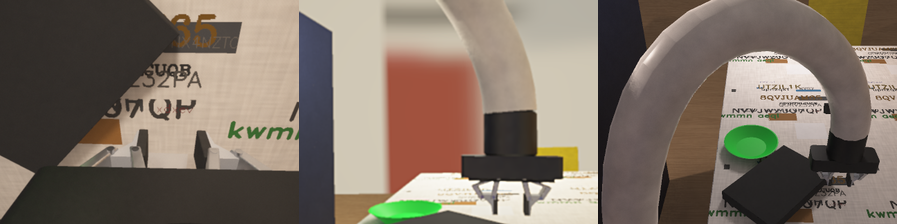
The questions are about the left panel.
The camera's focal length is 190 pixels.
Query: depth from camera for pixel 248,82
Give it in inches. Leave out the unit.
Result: 6.9
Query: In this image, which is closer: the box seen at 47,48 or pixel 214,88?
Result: box seen at 47,48
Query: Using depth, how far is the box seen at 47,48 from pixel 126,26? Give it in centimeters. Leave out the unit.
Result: 6.5
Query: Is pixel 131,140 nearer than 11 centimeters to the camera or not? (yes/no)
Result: no
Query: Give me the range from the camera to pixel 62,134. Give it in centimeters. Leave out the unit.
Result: 19.6
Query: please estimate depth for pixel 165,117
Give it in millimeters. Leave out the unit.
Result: 204
